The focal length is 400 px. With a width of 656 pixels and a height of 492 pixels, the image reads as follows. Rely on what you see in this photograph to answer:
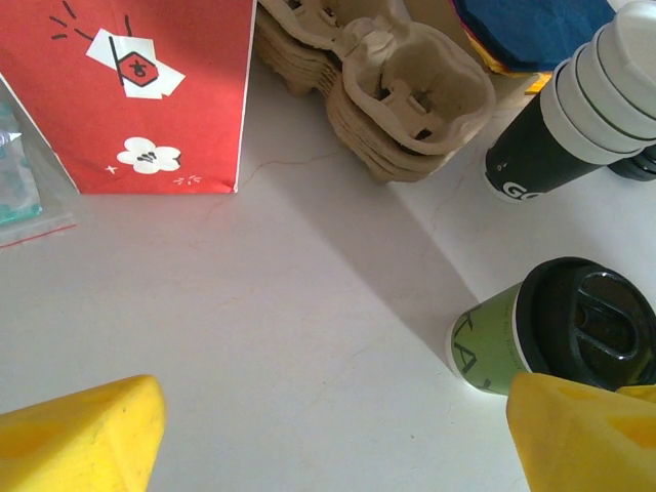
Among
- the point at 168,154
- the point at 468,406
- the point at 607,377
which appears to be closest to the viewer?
the point at 607,377

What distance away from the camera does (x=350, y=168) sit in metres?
0.352

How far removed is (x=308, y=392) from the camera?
279 mm

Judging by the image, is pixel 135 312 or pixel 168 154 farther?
pixel 135 312

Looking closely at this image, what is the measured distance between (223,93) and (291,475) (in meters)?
0.235

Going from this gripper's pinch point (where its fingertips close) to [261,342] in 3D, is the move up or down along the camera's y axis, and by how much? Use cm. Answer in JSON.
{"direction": "down", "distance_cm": 3.3}

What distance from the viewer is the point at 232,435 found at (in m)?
0.258

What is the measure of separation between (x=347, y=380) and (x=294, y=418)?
0.149 ft

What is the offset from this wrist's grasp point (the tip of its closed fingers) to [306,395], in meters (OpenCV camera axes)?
(-0.017, 0.069, 0.185)

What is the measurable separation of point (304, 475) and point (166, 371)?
11.3 centimetres

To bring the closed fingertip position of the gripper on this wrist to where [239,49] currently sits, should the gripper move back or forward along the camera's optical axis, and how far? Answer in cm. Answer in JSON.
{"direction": "forward", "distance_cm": 8.9}

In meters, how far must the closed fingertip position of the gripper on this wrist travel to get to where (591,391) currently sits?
0.053

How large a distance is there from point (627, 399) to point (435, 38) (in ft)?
0.996

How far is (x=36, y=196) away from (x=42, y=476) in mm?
273

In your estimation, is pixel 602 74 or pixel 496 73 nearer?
pixel 602 74

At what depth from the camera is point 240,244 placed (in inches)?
11.89

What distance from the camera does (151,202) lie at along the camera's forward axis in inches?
11.59

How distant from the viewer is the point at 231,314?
11.14 inches

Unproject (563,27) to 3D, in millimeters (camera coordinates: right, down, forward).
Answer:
(230, -214, 391)

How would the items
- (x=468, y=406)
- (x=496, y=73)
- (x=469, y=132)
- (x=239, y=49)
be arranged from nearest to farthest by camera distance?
1. (x=239, y=49)
2. (x=469, y=132)
3. (x=468, y=406)
4. (x=496, y=73)

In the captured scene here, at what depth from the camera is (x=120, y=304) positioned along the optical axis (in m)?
0.266

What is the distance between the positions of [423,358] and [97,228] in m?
0.256

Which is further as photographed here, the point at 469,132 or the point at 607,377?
the point at 469,132

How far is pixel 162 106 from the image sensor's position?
0.676 ft

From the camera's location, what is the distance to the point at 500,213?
380 millimetres

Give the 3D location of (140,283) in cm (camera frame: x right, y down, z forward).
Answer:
(-12.8, 2.6, 27.4)

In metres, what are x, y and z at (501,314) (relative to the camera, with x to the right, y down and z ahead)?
(0.107, 0.042, 0.248)
